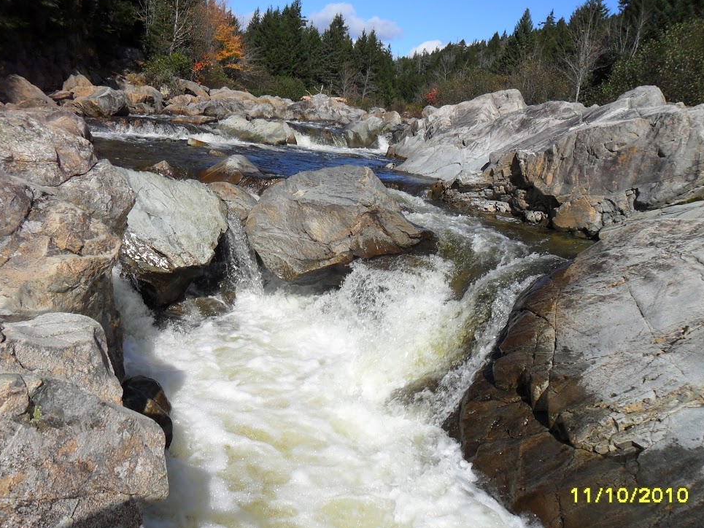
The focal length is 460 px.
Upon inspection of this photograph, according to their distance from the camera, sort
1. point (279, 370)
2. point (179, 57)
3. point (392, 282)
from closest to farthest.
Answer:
1. point (279, 370)
2. point (392, 282)
3. point (179, 57)

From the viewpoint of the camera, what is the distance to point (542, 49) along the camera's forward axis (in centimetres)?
3614

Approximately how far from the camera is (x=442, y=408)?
523 centimetres

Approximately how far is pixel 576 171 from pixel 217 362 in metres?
7.70

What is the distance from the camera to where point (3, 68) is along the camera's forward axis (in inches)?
733

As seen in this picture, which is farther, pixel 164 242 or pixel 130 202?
pixel 164 242

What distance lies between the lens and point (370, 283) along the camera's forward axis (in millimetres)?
7272

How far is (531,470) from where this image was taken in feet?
13.8

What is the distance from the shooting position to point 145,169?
10096mm

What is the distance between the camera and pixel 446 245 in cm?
811

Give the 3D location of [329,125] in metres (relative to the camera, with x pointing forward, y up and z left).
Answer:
(31.12, 9.37, 1.54)

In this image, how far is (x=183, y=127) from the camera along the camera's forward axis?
58.0 ft

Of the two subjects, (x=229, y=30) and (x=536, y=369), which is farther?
(x=229, y=30)

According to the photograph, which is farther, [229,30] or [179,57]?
[229,30]

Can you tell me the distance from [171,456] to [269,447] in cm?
93

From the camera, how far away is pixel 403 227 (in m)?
7.89

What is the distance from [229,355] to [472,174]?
8426 millimetres

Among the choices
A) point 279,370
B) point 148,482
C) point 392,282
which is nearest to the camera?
point 148,482

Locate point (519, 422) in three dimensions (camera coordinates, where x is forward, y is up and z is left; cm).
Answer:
(454, -156, -165)

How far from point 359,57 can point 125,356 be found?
2475 inches

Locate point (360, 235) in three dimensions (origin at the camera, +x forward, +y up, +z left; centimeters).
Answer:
(762, 48, -14)

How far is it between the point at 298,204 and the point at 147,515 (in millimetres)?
5099

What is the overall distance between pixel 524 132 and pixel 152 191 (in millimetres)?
10695
